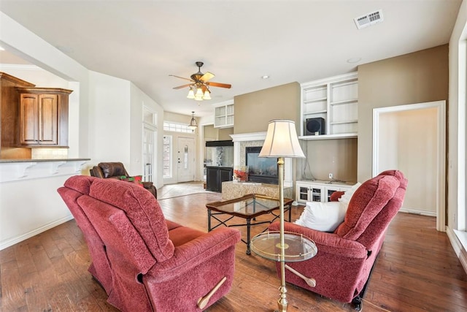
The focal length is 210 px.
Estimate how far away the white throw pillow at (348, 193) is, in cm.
220.9
